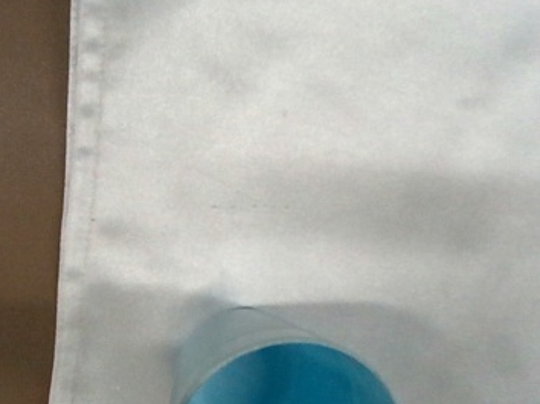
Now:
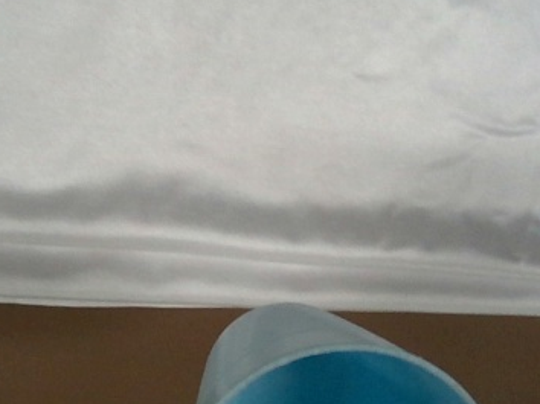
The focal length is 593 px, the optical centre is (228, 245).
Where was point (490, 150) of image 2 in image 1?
out of view
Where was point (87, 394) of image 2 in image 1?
out of view
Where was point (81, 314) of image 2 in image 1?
out of view
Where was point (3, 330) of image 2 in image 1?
out of view
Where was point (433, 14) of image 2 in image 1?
out of view
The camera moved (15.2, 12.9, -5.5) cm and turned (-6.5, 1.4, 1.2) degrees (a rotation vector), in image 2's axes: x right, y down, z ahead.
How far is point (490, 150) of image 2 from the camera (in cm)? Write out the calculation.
Match in image 1: out of view, so can't triangulate
Depth: about 36.2 cm
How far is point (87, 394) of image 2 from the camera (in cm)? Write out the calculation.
Match in image 1: out of view, so can't triangulate
Depth: about 38.1 cm
